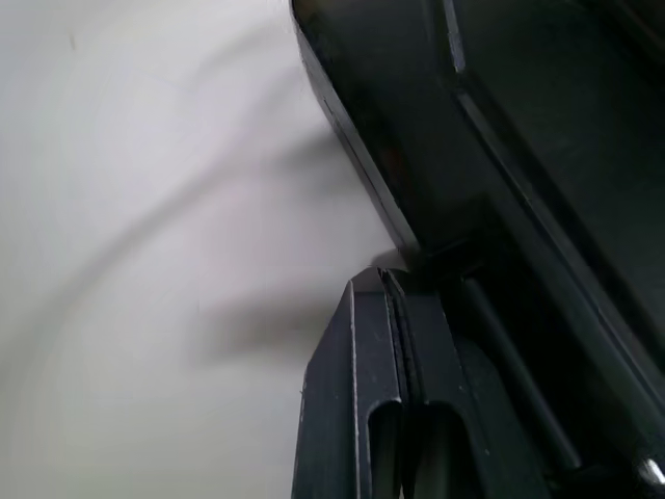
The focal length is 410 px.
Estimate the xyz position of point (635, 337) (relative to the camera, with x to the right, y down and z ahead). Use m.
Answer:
(0.048, 0.014, 0.063)

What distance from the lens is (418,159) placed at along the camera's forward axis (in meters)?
0.08

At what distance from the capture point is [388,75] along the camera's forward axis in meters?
0.08

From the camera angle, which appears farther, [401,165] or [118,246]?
[118,246]

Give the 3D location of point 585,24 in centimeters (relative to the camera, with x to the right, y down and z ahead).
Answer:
(5.2, -4.5, 8.1)

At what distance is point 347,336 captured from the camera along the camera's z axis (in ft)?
0.22

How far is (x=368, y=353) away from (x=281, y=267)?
47mm

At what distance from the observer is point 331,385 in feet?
0.20

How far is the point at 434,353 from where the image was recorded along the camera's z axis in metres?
0.06

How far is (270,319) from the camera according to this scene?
10.1cm

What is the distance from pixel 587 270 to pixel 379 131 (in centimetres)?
4.5

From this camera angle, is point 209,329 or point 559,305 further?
point 209,329

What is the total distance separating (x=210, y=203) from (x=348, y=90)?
0.05 metres

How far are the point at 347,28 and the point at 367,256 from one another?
0.171ft

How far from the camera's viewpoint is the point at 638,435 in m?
0.06

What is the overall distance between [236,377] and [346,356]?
44 millimetres

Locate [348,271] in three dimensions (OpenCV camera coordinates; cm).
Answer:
(0.5, 0.6, 10.3)

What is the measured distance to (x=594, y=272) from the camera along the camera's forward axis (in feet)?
0.23

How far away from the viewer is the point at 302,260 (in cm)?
10.5

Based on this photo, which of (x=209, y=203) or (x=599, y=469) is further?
(x=209, y=203)
